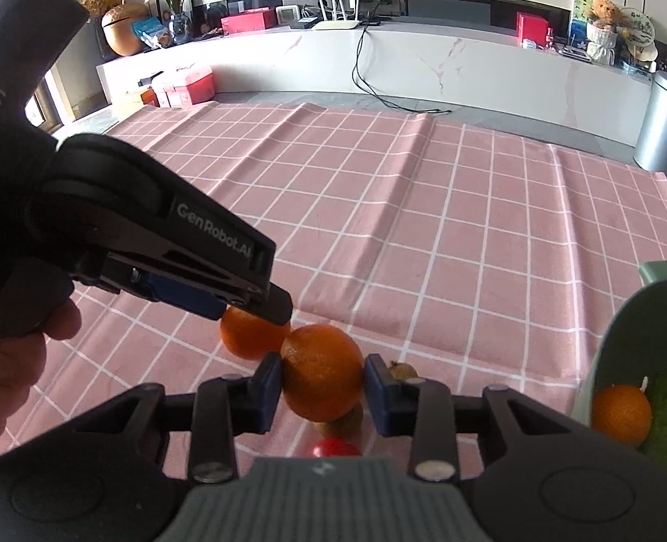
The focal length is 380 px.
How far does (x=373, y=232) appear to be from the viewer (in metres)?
0.31

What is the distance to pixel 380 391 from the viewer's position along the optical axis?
10.2 cm

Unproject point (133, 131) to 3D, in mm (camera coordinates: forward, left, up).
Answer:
(548, 337, 237)

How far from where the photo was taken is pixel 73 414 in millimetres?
207

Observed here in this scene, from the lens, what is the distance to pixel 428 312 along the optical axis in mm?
248

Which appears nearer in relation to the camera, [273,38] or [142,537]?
[142,537]

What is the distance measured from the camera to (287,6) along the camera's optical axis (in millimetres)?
1562

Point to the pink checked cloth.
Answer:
[432,235]

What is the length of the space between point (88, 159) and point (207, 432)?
7.0 centimetres

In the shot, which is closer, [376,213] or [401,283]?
[401,283]

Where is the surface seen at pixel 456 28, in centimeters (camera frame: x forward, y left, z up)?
(135.8, -54.5, 105.8)

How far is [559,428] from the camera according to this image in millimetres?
67

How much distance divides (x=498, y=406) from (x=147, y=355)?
23.6 cm

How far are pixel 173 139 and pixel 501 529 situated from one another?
0.56 metres

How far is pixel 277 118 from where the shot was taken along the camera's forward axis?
1.621 feet

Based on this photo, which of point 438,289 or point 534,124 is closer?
point 438,289

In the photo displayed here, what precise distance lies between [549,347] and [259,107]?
50.1 centimetres

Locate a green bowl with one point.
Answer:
(660, 296)

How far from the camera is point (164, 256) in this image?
0.11 m
